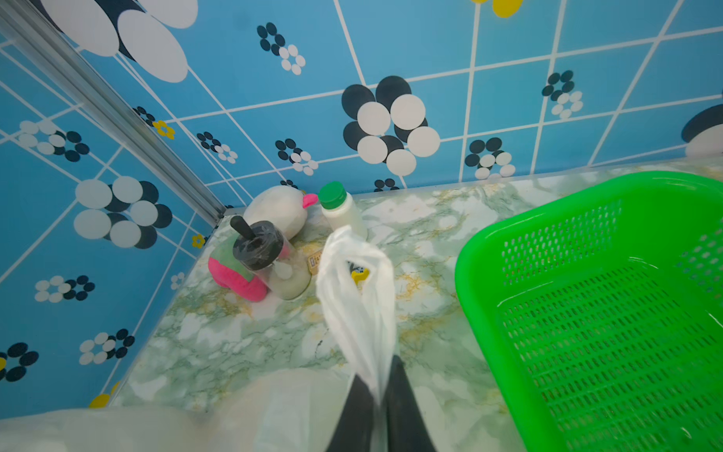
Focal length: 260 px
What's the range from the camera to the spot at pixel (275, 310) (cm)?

41.8 centimeters

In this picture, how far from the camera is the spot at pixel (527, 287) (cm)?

31.4 centimeters

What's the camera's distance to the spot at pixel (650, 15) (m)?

0.285 meters

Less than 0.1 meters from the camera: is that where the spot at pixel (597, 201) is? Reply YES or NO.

NO

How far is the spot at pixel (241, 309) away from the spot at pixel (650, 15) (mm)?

658 millimeters

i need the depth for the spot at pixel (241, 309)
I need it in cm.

43.8 centimeters

